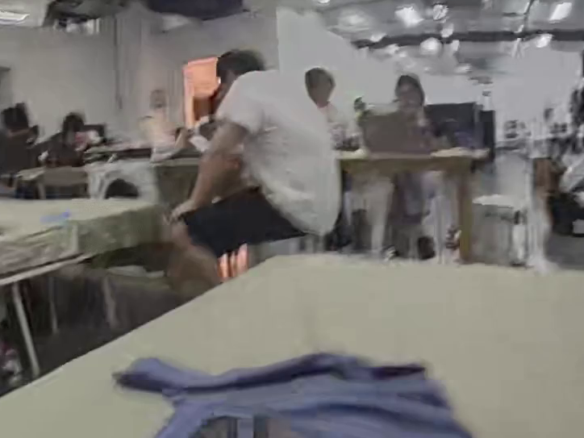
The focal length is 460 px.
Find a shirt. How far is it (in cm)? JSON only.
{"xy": [290, 158], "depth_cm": 170.2}
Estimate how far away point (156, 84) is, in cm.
789.8
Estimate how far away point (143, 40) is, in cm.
766.3
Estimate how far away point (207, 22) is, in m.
7.636
